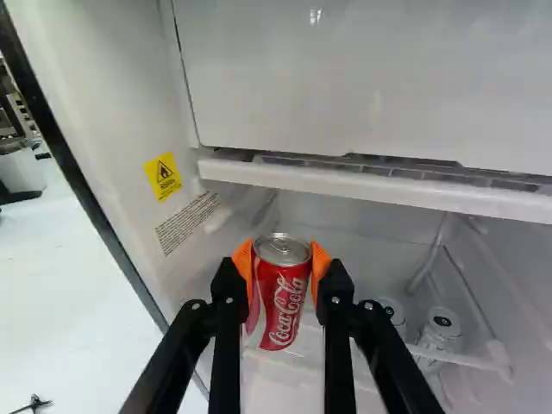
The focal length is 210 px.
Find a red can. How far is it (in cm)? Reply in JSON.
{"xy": [282, 263], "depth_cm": 16.8}
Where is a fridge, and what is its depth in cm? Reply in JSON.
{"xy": [374, 129], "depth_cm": 14.1}
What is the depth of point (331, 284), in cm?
14.1
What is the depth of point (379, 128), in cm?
14.0
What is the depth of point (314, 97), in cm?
13.8
